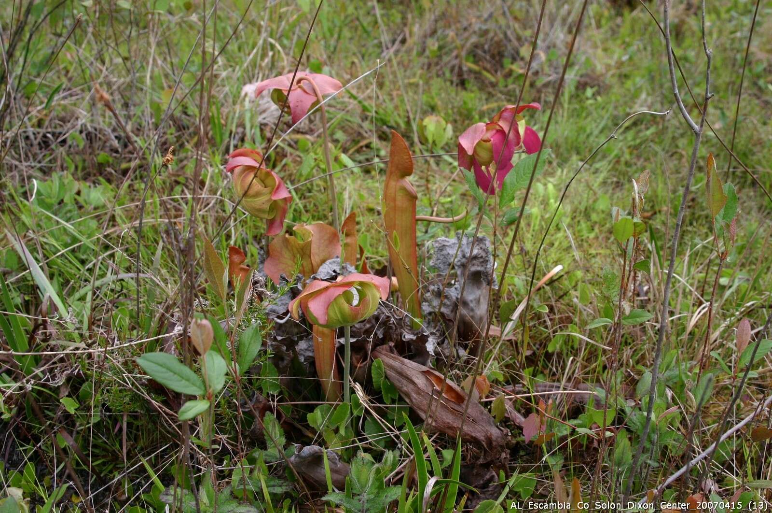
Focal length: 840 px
How far is the reddish young leaf at x=401, y=225 from me, looking through this camera?
0.563 m.

How far back from the lens is the withered leaf at x=442, y=408?
0.514 m.

how far away is the spot at pixel x=741, y=434 from the camera in this shot
0.551 m.

What's the camera depth reading for the spot at pixel x=594, y=351?
0.616 m.

